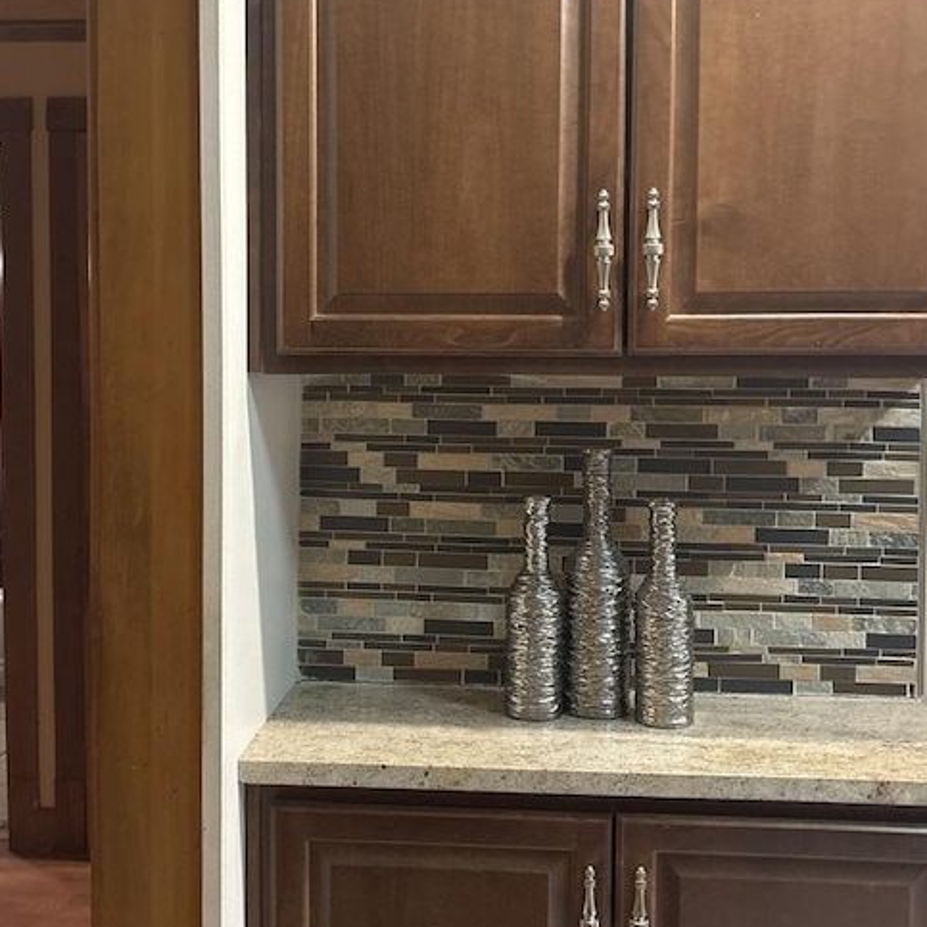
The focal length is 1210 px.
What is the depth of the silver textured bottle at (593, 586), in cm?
176.3
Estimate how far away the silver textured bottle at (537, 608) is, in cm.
175.9
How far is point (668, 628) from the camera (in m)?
1.722
